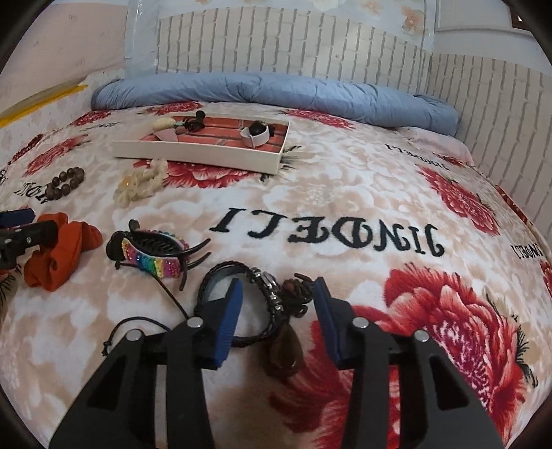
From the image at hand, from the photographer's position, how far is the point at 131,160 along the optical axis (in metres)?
0.310

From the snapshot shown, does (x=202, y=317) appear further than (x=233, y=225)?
No

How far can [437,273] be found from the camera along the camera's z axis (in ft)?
0.587

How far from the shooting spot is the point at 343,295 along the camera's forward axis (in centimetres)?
15.6

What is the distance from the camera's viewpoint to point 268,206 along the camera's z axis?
24.7 cm

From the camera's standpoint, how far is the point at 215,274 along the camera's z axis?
0.502ft

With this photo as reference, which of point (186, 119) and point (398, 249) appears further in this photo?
point (186, 119)

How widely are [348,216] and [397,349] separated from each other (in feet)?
0.634

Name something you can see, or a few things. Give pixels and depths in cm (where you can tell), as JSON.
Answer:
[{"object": "tray", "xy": [193, 155], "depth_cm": 30.2}, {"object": "rainbow hair clip", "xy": [155, 256], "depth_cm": 13.8}, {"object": "braided bracelet", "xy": [262, 294]}]

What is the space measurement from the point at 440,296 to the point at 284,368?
16.5cm

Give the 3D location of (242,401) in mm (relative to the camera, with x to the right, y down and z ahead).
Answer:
(-19, 97, 87)

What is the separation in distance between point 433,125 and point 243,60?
1115 millimetres

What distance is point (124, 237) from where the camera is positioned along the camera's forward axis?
0.143 meters

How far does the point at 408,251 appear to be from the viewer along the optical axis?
0.204 metres

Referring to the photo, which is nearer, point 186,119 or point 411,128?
point 186,119

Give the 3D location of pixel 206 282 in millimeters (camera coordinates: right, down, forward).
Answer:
(-51, 41, 146)

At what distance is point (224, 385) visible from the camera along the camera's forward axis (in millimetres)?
93

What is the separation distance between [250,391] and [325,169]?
330mm
